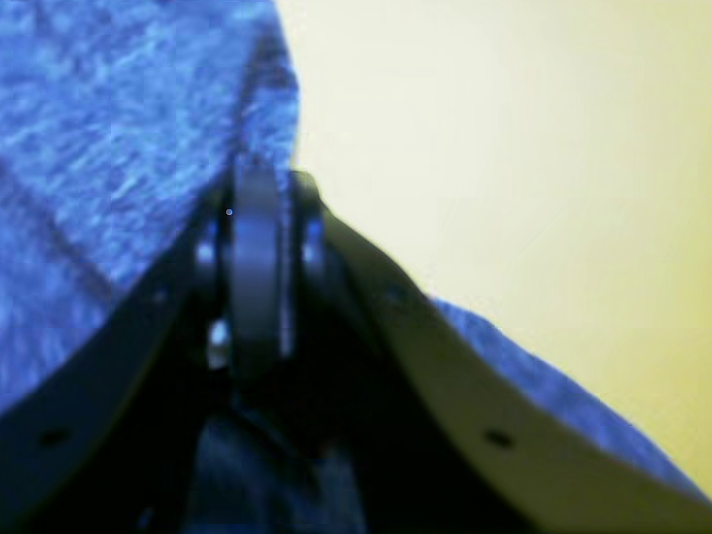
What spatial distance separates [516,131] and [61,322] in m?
0.120

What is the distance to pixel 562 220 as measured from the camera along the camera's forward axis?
14.4 cm

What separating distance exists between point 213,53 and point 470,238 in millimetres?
77

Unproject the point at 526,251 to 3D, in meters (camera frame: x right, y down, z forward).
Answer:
(0.041, -0.004, 0.142)

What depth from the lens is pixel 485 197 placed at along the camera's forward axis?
142 mm

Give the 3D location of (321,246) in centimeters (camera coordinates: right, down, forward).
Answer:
(-0.7, -0.4, 10.2)

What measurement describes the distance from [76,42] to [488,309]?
0.393 ft

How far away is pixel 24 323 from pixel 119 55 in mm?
68

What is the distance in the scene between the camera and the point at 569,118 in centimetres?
14.6

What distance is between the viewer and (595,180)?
0.145 metres

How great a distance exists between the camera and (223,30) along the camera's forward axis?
0.424 feet

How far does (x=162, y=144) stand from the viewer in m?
0.126

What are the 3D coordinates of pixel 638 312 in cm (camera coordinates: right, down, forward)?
(6.8, 1.1, 14.3)

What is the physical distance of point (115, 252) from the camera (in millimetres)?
122

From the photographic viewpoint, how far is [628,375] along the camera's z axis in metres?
0.142

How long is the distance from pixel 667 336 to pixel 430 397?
0.326 feet

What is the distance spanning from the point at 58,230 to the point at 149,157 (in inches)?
1.06

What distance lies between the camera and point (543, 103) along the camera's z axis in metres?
0.146
